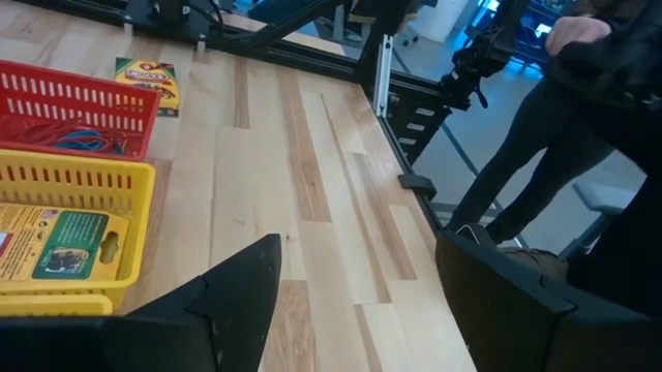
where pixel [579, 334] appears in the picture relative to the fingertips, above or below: below
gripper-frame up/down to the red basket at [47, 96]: 0.030 m up
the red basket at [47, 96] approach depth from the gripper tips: 0.242 m
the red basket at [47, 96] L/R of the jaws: left
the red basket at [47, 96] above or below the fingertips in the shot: above
